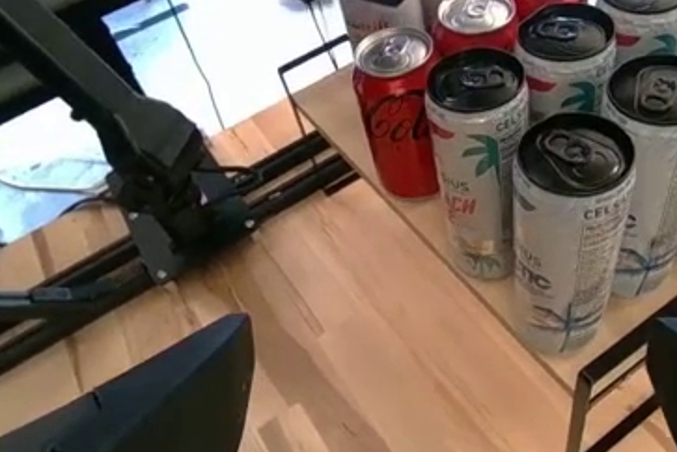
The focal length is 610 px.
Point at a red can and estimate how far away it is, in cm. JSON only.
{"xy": [394, 51], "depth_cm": 41.2}
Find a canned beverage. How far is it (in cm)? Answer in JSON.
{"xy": [478, 107], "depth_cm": 31.7}
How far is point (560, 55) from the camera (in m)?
0.33
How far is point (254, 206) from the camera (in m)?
0.70
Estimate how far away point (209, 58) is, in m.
2.45
